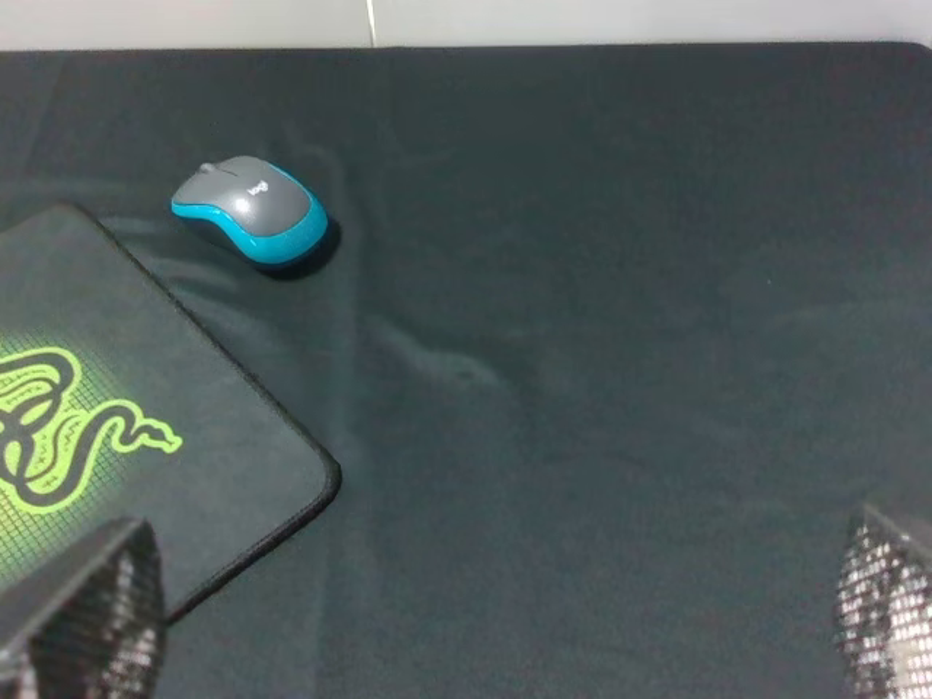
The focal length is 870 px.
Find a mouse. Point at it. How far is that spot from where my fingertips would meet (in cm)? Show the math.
Where the fingertips would meet: at (496, 579), depth ~ 12.0 cm
Mouse: at (251, 213), depth ~ 46.4 cm
Ahead = object depth - fingertip depth = 46.4 - 12.0 = 34.4 cm
Right of the fingertips ~ -11.6 cm
Down from the fingertips ~ -10.5 cm
Total distance = sqrt(ahead**2 + right**2 + down**2) = sqrt(34.4**2 + (-11.6)**2 + (-10.5)**2) = 37.8 cm
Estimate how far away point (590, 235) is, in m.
0.500
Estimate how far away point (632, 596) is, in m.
0.361
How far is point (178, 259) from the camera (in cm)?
49.8
